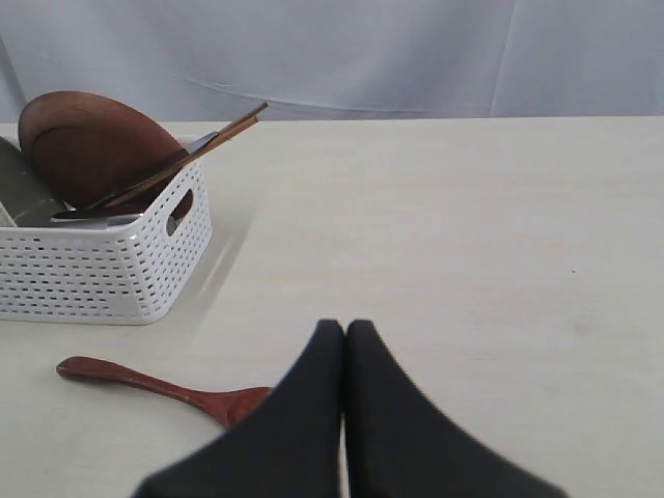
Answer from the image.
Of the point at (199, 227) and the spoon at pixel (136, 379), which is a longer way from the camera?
The point at (199, 227) is further away.
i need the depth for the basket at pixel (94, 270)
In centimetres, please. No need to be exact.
It's 36 centimetres away.
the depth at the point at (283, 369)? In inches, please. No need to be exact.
Maybe 13 inches.
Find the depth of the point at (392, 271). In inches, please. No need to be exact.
Depth: 16 inches.
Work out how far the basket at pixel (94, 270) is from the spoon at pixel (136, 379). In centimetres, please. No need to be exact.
Roughly 8 centimetres.
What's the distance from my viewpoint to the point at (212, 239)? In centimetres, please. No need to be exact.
It's roughly 47 centimetres from the lens.
